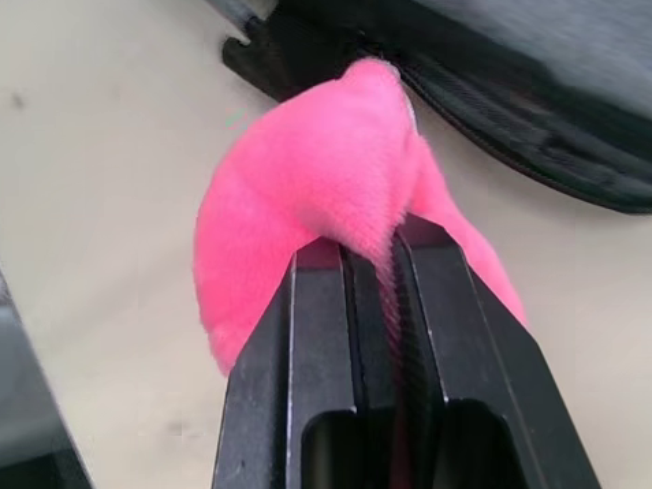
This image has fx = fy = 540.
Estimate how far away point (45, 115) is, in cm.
20.3
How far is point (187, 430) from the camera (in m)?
0.161
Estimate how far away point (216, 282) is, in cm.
10.1
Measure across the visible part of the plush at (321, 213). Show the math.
Actual size ≈ 4.9 cm
Edge pixels: (195, 235), (449, 191)
Size in the image = √((449 − 195)² + (235 − 191)²) = 258 px
